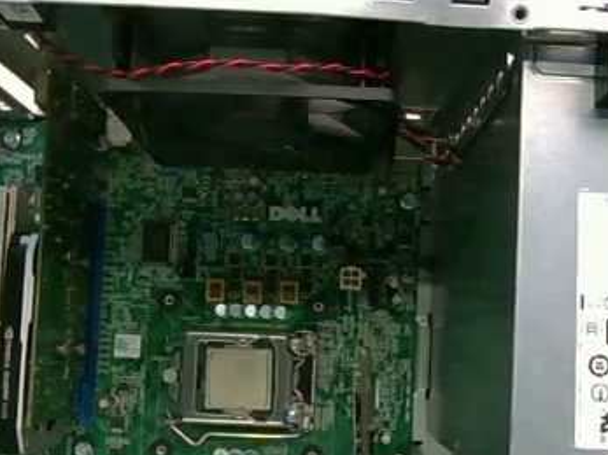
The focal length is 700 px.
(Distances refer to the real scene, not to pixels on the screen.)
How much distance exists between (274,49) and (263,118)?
3.5 centimetres

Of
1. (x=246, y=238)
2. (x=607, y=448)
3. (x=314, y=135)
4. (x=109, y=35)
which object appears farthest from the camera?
(x=246, y=238)

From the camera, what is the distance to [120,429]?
0.338m

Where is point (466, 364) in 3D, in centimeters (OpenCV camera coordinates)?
(6.4, 5.4, 26.7)

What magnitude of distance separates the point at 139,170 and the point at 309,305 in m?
0.110

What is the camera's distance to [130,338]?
0.346 m

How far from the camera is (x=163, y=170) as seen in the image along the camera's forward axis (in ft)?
1.179

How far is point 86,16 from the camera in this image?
0.714ft

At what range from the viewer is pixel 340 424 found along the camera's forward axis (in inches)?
13.33

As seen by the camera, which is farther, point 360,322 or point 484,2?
point 360,322

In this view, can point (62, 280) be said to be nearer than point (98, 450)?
Yes

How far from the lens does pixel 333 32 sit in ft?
0.720

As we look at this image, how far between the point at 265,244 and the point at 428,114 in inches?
4.03

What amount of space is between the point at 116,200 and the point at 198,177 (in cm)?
4.3

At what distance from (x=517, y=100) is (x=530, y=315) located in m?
0.069

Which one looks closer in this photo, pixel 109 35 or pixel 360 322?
pixel 109 35

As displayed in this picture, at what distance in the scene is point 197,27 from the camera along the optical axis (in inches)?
8.63

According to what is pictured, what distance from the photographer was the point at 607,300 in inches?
8.20

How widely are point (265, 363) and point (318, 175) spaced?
0.323 feet

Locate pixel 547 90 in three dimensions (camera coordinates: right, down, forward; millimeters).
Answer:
(76, -42, 220)

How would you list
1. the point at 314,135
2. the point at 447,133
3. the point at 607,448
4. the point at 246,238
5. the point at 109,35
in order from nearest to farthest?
the point at 607,448, the point at 109,35, the point at 314,135, the point at 447,133, the point at 246,238

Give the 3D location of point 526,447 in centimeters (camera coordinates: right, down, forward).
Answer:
(6.7, 6.6, 20.1)

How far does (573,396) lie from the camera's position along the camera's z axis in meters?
0.203
